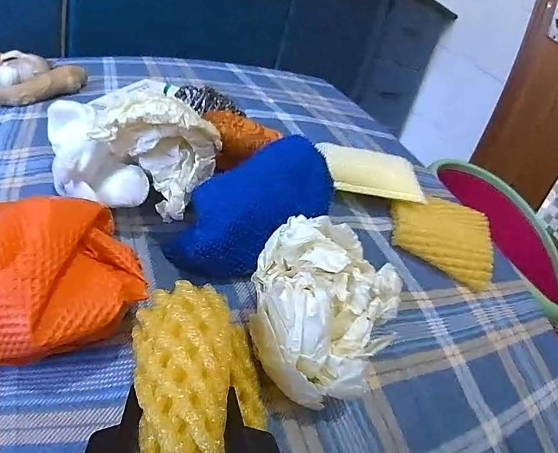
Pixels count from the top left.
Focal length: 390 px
What's the camera's distance to the spot at (389, 11)?
a) 0.408 meters b) 1.541 meters c) 0.990 meters d) 0.636 meters
c
Check whether the distance from the camera to the spot at (121, 64) exceeds 0.7 meters.
a) Yes b) No
b
Estimate the distance between the camera and the spot at (240, 451).
a) 0.048 meters b) 0.077 meters
b
